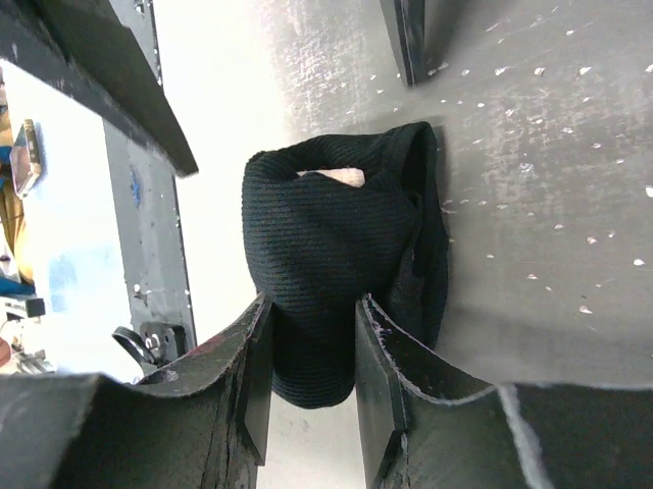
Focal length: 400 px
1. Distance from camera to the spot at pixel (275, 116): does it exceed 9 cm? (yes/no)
yes
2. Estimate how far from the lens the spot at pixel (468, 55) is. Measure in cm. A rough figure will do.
13
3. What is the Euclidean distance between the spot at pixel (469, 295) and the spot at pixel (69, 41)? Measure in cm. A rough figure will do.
15
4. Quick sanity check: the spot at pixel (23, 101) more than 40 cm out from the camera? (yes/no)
yes
